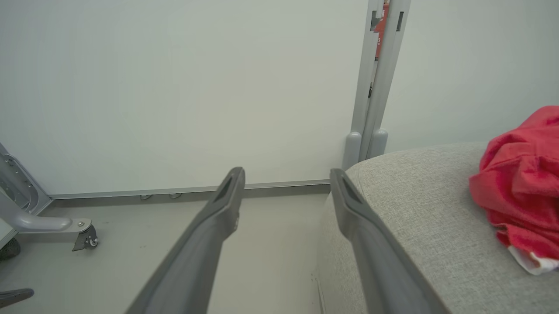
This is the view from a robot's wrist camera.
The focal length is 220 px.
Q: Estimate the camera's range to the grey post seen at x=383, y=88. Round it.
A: Approximately 50 centimeters
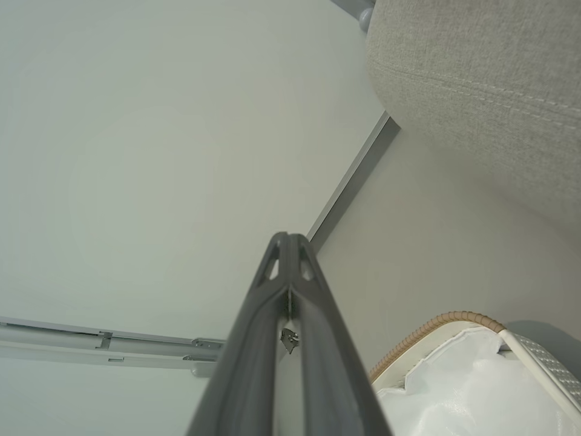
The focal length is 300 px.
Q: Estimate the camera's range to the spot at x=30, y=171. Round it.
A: Approximately 53 centimeters
